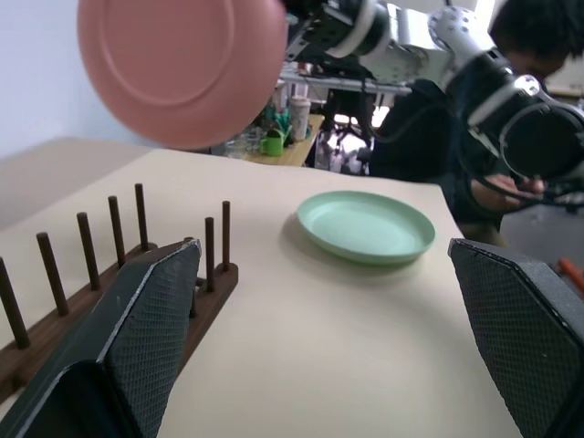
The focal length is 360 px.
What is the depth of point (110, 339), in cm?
5.8
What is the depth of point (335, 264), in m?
0.43
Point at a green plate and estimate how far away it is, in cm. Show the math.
Location: (370, 228)
Endpoints: (298, 210), (430, 244)
Apparent span = √((430 − 298)² + (244 − 210)²) = 136 px
Physical span ≈ 18.4 cm
Depth = focal length × physical span ÷ apparent span = 360 × 18.4 ÷ 136 = 48.7 cm
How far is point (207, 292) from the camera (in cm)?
35.4
